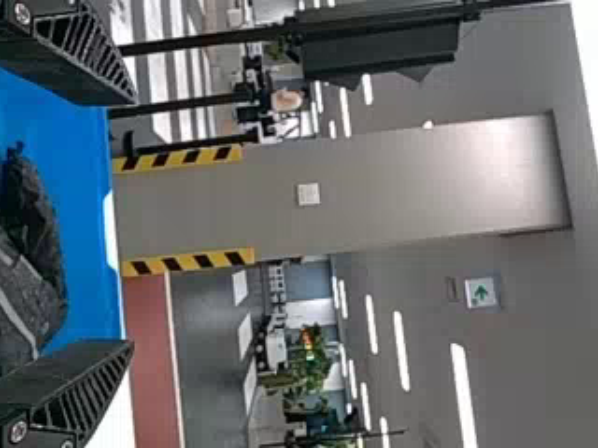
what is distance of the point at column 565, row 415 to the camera Somewhere near 2.61m.
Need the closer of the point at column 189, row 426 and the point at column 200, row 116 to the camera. The point at column 189, row 426 sits closer.
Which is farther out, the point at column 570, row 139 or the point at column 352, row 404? The point at column 352, row 404 is the more distant one.
